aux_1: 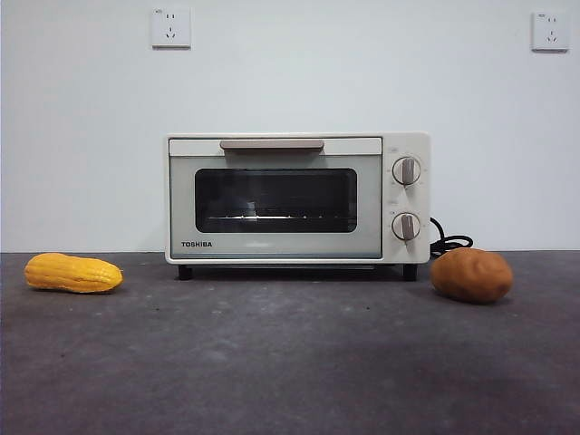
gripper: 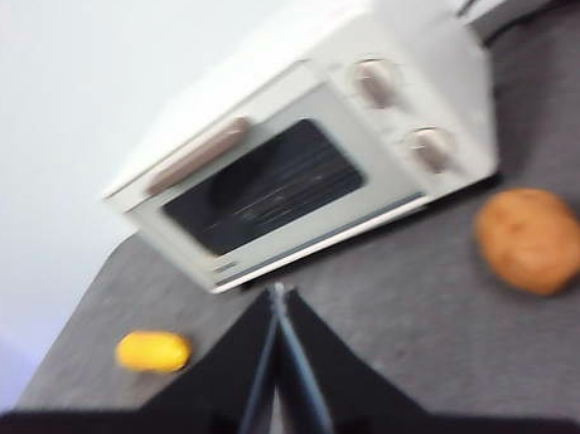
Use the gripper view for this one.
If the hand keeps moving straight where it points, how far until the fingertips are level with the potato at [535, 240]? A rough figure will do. 213 millimetres
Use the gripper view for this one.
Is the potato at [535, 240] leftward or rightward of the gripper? right
